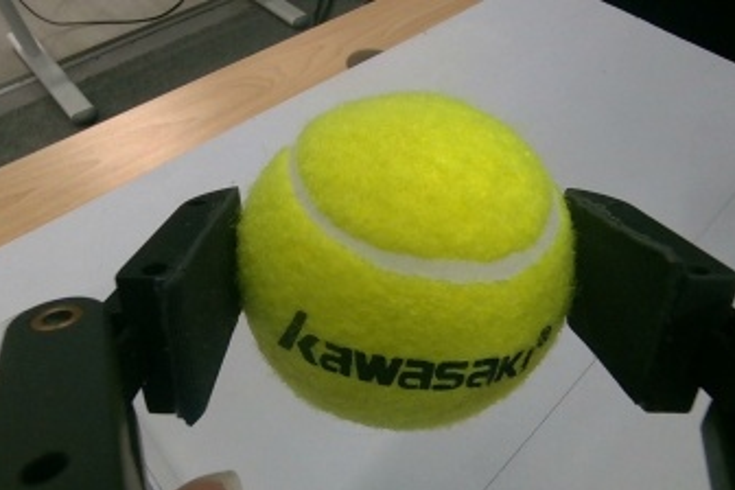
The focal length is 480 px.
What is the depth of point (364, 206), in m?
0.08
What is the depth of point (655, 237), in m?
0.09
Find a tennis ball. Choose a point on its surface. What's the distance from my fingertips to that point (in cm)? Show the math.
Where the fingertips would meet: at (390, 242), depth ~ 10.8 cm
Tennis ball: at (405, 232), depth ~ 8.2 cm
Ahead = object depth - fingertip depth = 8.2 - 10.8 = -2.6 cm
Right of the fingertips ~ 0.1 cm
Down from the fingertips ~ -0.1 cm
Straight-line distance = sqrt(ahead**2 + right**2 + down**2) = sqrt((-2.6)**2 + 0.1**2 + (-0.1)**2) = 2.6 cm
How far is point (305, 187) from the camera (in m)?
0.09
